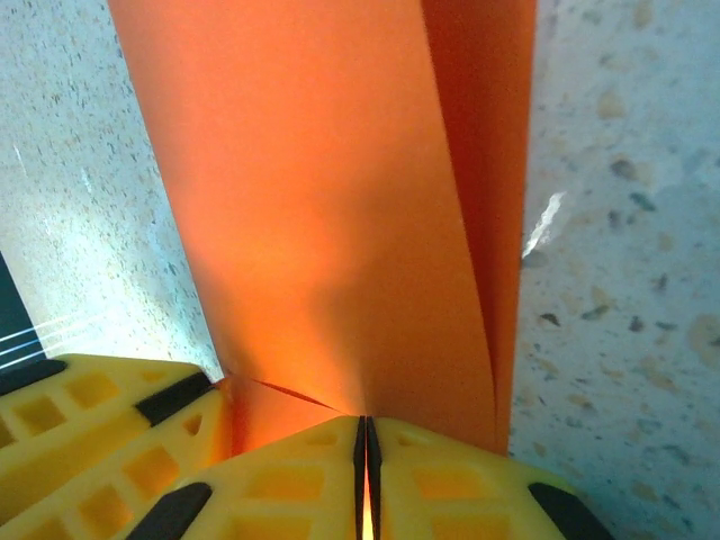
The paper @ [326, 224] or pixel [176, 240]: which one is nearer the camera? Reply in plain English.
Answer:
Checking the paper @ [326, 224] against pixel [176, 240], the one with less depth is the paper @ [326, 224].
